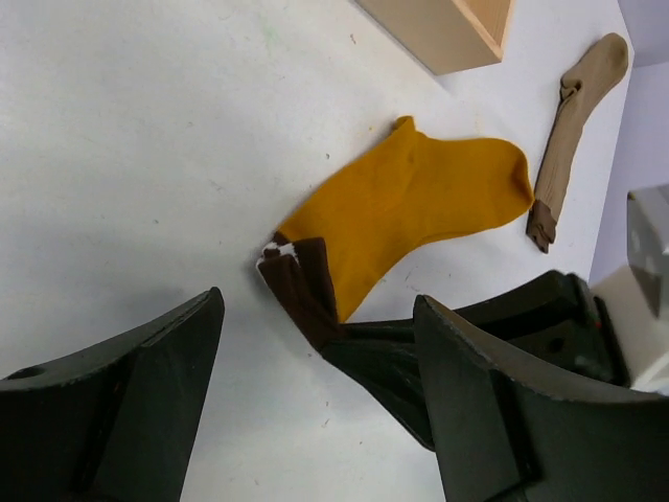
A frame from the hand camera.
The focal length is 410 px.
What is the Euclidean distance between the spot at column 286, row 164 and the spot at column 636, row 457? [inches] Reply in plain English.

The spot at column 286, row 164 and the spot at column 636, row 457 are 8.3 in apart.

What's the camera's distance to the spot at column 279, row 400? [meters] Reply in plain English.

The spot at column 279, row 400 is at a depth of 0.252 m.

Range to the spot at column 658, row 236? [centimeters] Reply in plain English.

Relative to the camera, the spot at column 658, row 236 sits at a depth of 14.5 cm.

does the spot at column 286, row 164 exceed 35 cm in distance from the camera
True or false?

False.

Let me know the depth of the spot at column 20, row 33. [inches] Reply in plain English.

The distance from the camera to the spot at column 20, row 33 is 5.8 in.

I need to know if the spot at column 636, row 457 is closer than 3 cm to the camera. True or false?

False.

